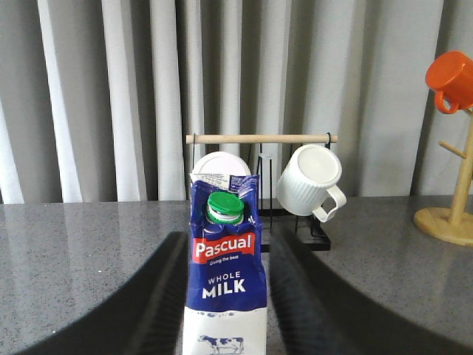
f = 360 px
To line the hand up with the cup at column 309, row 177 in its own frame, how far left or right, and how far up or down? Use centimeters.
11.1 cm to the right and 13.3 cm down

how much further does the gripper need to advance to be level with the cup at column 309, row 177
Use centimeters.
38.6 cm

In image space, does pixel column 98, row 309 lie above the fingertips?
no

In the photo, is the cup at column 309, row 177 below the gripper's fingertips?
no

